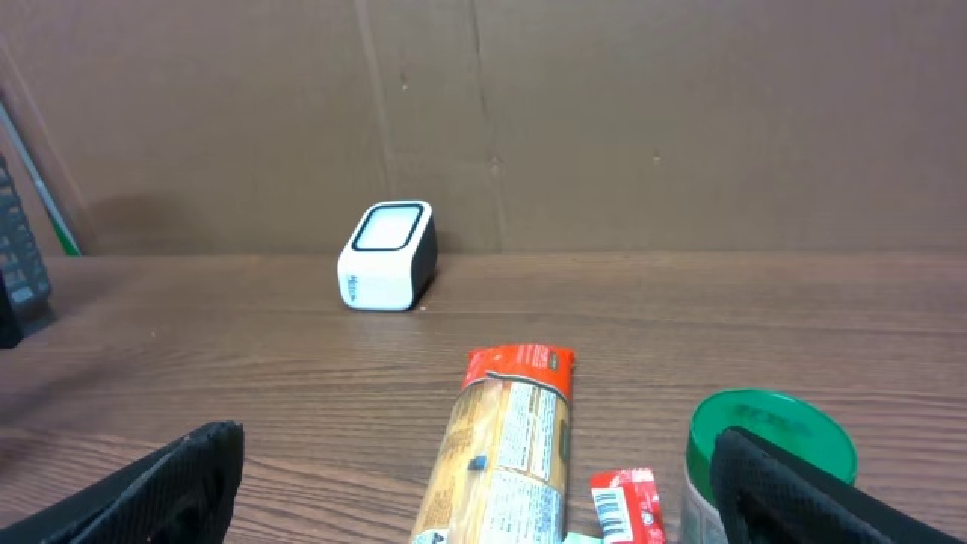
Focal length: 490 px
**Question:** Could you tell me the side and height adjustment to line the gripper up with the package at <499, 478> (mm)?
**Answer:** 11mm right and 149mm down

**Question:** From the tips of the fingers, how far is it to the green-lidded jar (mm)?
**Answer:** 196mm

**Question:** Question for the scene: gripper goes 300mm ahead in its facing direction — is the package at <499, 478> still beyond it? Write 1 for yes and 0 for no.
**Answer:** 0

